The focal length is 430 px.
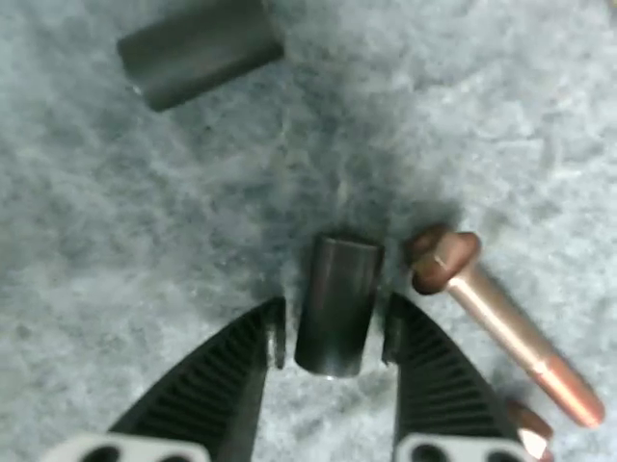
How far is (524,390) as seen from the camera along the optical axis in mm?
150

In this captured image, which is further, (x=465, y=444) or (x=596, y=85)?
(x=596, y=85)

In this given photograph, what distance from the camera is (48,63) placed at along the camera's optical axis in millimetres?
119

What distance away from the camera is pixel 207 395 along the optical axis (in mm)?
86

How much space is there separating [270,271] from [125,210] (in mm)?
46

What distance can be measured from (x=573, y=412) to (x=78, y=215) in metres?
0.17

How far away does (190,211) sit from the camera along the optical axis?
130 mm

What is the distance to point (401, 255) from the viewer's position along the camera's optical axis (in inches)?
5.35

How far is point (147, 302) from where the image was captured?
0.14m

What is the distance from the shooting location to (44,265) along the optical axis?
0.428 ft

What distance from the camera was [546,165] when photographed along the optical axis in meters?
0.13

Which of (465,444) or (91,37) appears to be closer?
(465,444)

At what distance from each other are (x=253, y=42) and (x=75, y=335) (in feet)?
0.34

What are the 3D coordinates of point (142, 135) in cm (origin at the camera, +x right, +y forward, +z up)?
(-5.1, 12.4, 2.8)

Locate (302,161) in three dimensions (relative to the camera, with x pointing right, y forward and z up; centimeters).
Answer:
(-0.5, 12.8, 2.1)

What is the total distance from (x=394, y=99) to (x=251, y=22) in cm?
4.4

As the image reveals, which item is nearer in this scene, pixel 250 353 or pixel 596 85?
pixel 250 353

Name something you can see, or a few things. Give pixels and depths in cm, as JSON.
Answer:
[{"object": "fuzzy grey counter", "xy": [96, 250], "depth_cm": 13.1}, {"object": "coppery round-headed bolt", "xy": [496, 326], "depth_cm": 13.1}, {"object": "smooth dark cylindrical sleeve", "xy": [338, 289], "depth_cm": 12.2}]
